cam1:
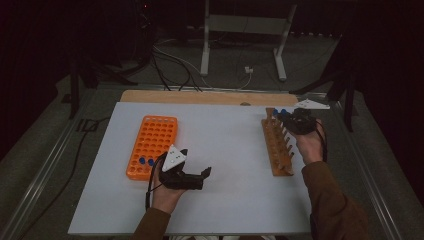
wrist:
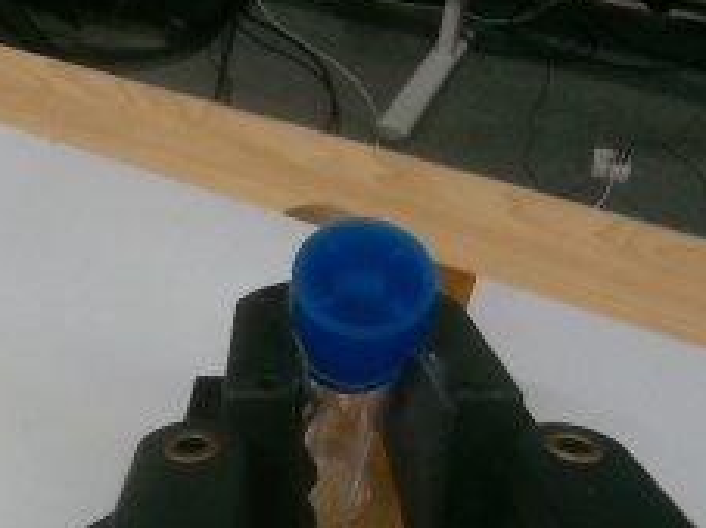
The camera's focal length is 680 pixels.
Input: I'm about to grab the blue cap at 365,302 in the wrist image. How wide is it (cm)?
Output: 1.6 cm
